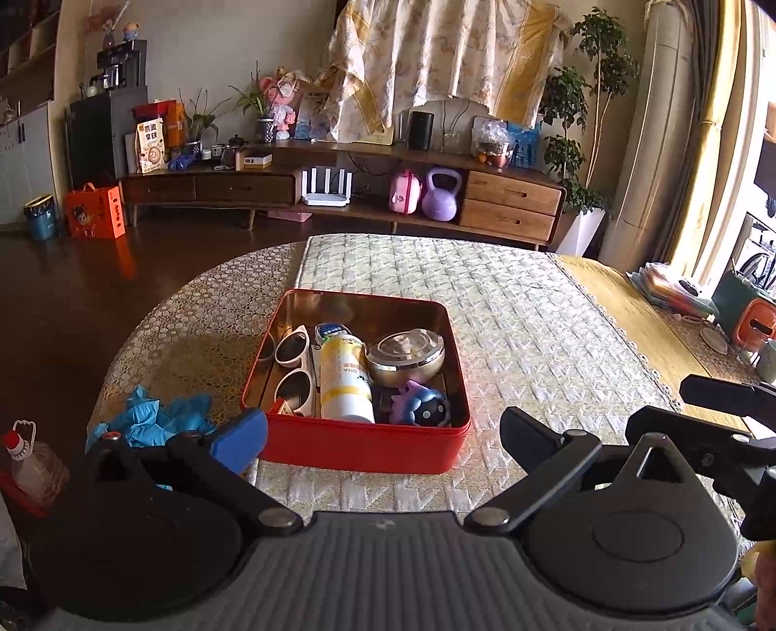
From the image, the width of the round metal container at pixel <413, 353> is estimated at 7 centimetres.
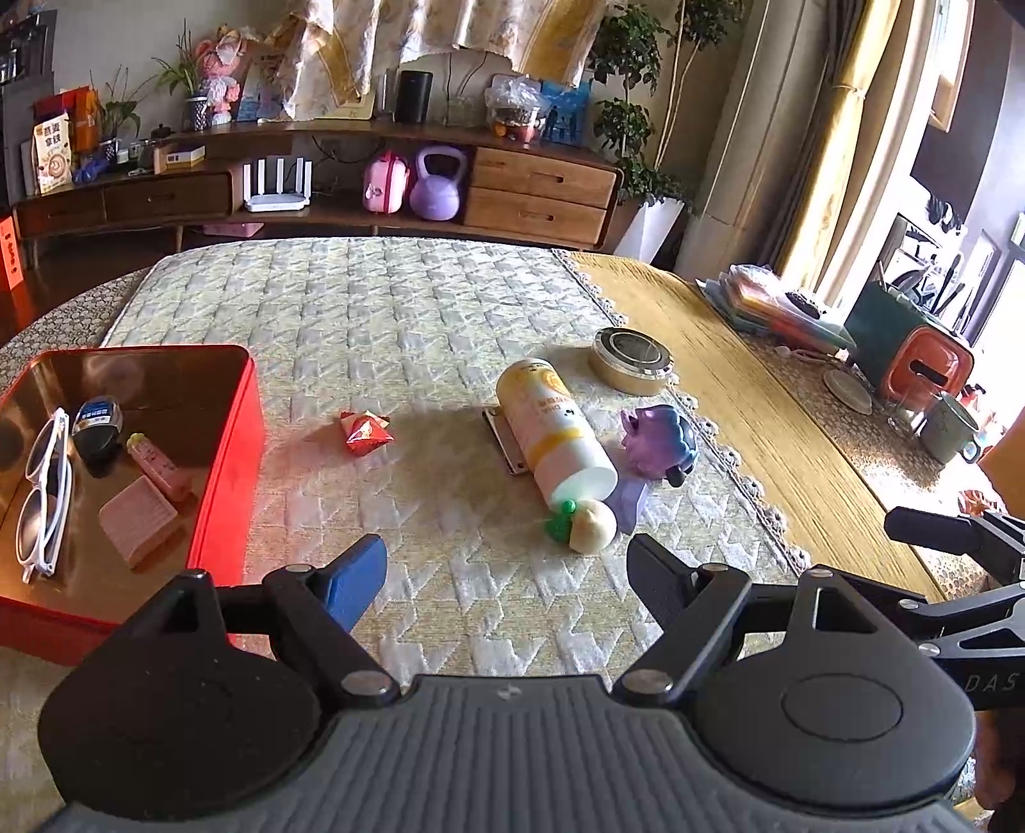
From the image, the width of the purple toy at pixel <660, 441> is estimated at 5 centimetres.
